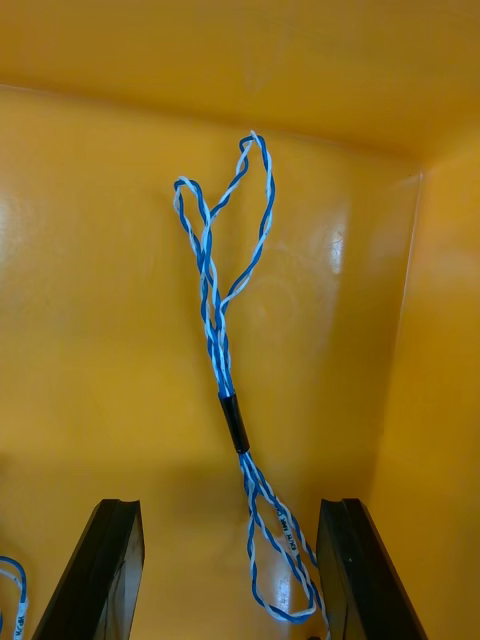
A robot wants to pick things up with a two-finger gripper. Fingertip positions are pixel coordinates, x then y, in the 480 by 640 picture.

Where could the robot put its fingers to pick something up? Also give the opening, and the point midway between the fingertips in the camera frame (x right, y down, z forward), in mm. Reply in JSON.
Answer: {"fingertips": [[270, 621], [294, 542]], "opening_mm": 30, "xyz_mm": [18, 90, 134]}

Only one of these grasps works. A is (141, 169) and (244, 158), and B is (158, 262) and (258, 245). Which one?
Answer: B

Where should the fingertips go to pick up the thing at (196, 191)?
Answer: [[119, 280], [291, 267]]

